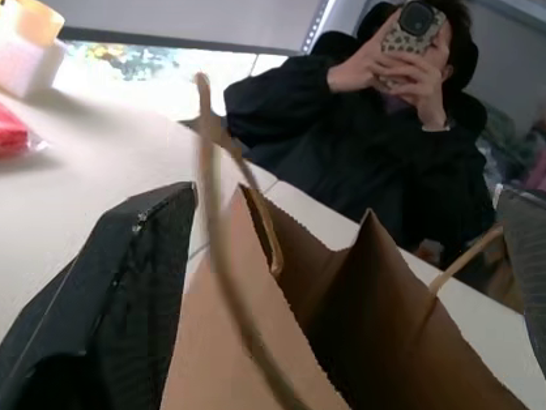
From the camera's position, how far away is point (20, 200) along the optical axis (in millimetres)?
424

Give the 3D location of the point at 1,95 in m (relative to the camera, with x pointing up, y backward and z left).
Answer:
(0.115, -0.540, 0.283)

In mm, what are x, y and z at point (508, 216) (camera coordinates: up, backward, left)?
(-2, -97, -45)

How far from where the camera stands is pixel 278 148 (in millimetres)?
968

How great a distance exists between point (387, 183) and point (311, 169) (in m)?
0.142

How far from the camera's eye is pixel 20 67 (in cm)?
53.4

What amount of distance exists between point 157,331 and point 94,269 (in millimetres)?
17

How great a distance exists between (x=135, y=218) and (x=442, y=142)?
914 mm

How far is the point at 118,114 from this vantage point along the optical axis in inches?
25.15

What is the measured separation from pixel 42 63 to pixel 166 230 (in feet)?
1.756

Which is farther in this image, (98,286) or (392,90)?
(392,90)

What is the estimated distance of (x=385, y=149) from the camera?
0.966m

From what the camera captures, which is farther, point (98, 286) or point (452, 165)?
point (452, 165)

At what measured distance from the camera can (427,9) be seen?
86.7cm

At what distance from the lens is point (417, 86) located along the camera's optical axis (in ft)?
2.948

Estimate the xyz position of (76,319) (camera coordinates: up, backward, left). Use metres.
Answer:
(-0.013, -0.062, 0.023)

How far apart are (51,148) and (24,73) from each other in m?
0.095

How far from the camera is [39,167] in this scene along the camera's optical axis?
1.558 feet

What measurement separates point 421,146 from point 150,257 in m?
0.904

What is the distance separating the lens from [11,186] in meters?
0.435
